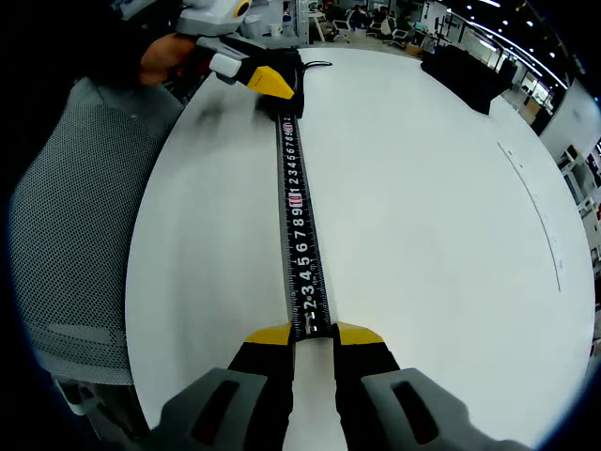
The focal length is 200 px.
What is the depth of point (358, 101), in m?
0.242
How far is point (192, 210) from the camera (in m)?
0.169
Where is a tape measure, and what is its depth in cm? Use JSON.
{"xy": [303, 272], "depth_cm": 12.7}
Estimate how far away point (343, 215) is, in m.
0.162
